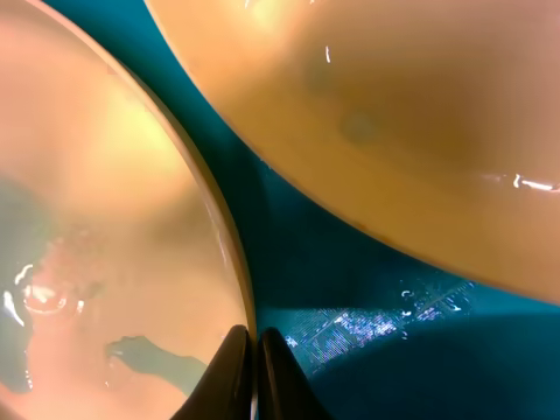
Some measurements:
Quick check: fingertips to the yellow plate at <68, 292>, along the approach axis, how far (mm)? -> 37
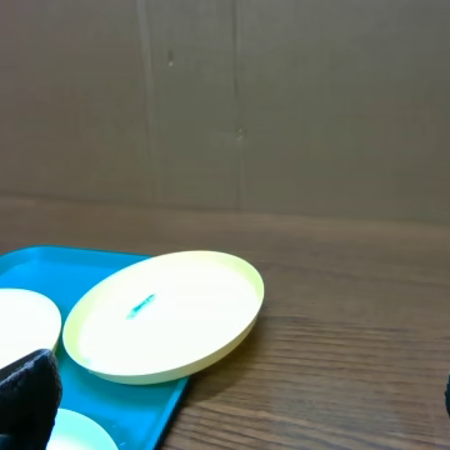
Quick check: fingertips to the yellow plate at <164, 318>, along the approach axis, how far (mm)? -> 250
